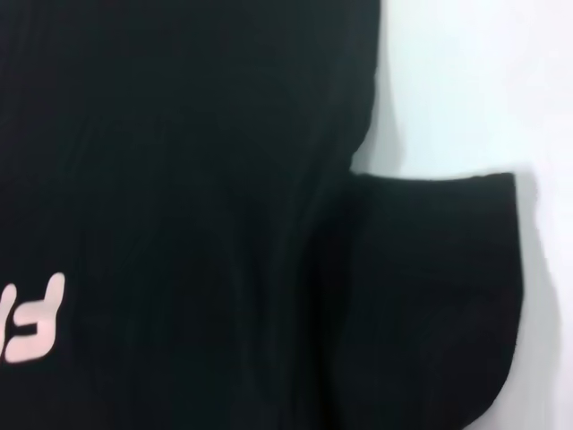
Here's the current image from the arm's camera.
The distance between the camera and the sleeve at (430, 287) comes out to 221 mm.
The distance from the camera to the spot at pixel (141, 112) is 328 mm.
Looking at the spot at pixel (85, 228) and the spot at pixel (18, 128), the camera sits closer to the spot at pixel (85, 228).
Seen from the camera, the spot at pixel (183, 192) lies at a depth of 292 mm.
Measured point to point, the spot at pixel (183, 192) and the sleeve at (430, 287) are 141 mm apart.
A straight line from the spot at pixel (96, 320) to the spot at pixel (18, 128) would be 167 mm long.
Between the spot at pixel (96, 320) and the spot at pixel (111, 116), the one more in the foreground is the spot at pixel (96, 320).
